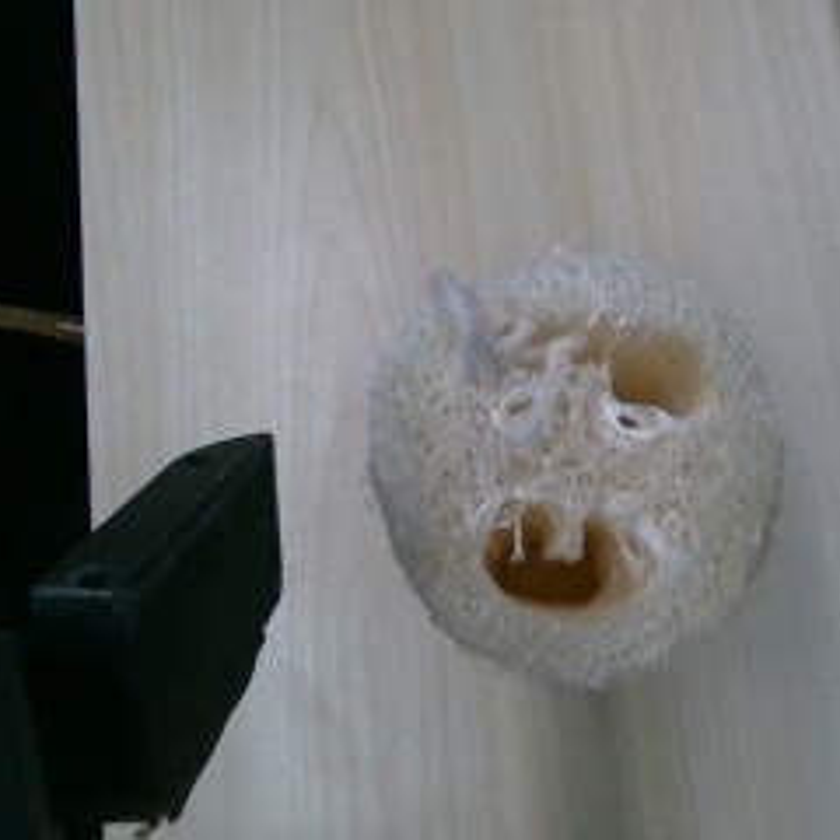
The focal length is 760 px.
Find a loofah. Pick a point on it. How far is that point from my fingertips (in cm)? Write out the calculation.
Where the fingertips would meet: pixel (548, 464), depth ≈ 11.2 cm
Loofah: pixel (575, 439), depth ≈ 10.6 cm
Forward = object depth - fingertip depth = 10.6 - 11.2 = -0.6 cm
Right of the fingertips ≈ 0.3 cm
Down from the fingertips ≈ -0.4 cm
Straight-line distance = sqrt(forward^2 + right^2 + down^2) = sqrt((-0.6)^2 + 0.3^2 + (-0.4)^2) = 0.8 cm
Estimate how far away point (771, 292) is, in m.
0.189
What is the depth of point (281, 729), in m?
0.182
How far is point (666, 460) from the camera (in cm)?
10.6
